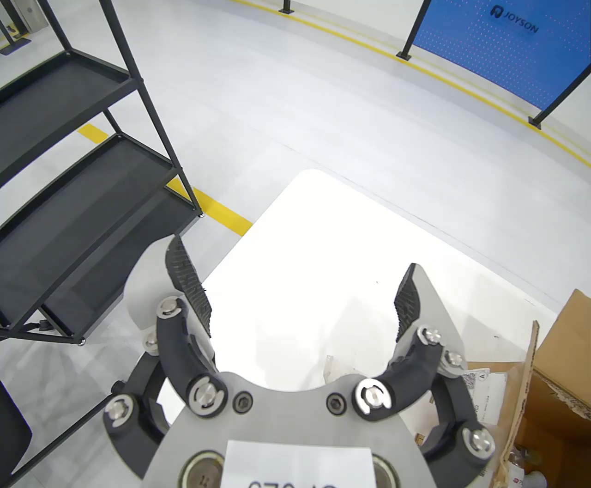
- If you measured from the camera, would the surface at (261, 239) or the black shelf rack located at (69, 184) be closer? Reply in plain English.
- Comparing the surface at (261, 239) and the black shelf rack located at (69, 184), the smaller distance from the camera belongs to the surface at (261, 239).
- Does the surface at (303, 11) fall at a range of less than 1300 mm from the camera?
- no
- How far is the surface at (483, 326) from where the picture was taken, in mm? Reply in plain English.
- The surface at (483, 326) lies at roughly 440 mm from the camera.
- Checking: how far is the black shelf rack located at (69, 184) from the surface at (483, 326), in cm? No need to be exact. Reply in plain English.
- Straight-line distance, the black shelf rack located at (69, 184) to the surface at (483, 326): 138 cm.
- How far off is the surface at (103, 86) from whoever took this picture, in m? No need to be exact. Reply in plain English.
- The z-distance from the camera to the surface at (103, 86) is 0.55 m.
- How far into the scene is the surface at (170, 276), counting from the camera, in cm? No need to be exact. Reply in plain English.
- The surface at (170, 276) lies at roughly 8 cm from the camera.
